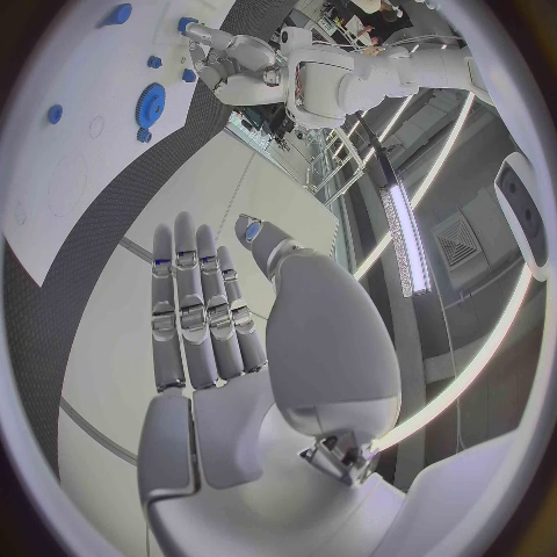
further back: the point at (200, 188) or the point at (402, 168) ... The point at (402, 168)
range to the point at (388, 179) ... 1.7 ft
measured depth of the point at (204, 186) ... 3.8 ft
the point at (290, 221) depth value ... 4.5 ft
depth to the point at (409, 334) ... 4.9 ft
